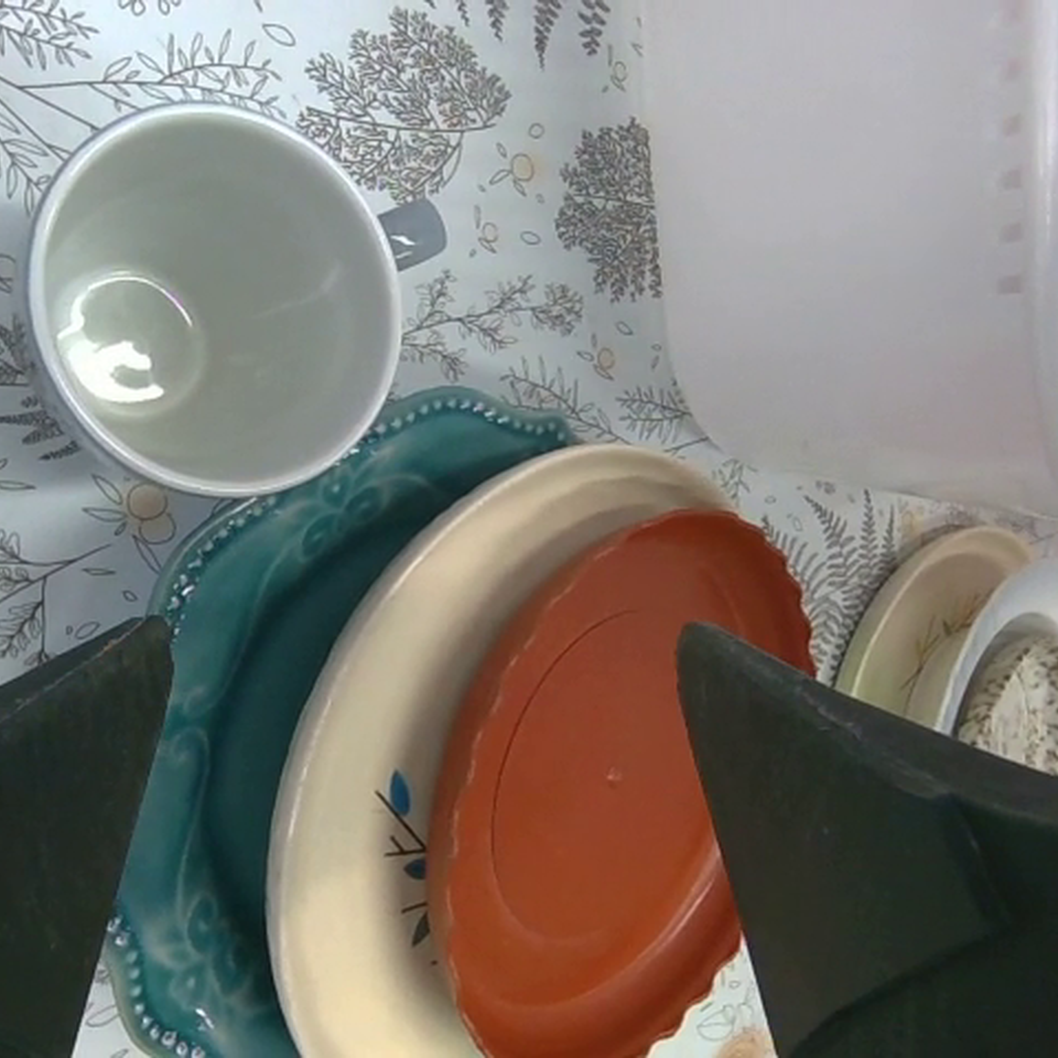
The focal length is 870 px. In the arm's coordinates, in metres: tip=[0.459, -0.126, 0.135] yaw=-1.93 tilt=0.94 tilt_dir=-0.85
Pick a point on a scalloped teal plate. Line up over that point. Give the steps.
Scalloped teal plate: at (263, 585)
Where the gripper would land: (269, 591)
Gap right in the image ≈ -0.002 m
Gap up in the image ≈ 0.002 m
Image right, in the arm's axes = (cos(yaw), sin(yaw)) = (cos(-1.93), sin(-1.93)) = (-0.352, -0.936)
Image up, in the arm's axes = (-sin(yaw), cos(yaw)) = (0.936, -0.352)
Move = gap right × image right + gap up × image up = -0.002 × (-0.352, -0.936) + 0.002 × (0.936, -0.352) = (0.003, 0.001) m
New position = tip + move = (0.459, -0.126) + (0.003, 0.001) = (0.462, -0.125) m
Length of the move = √(0.003² + 0.001²) = 0.003 m
Already lined up (within 0.02 m)? 0.003 < 0.02, so yes
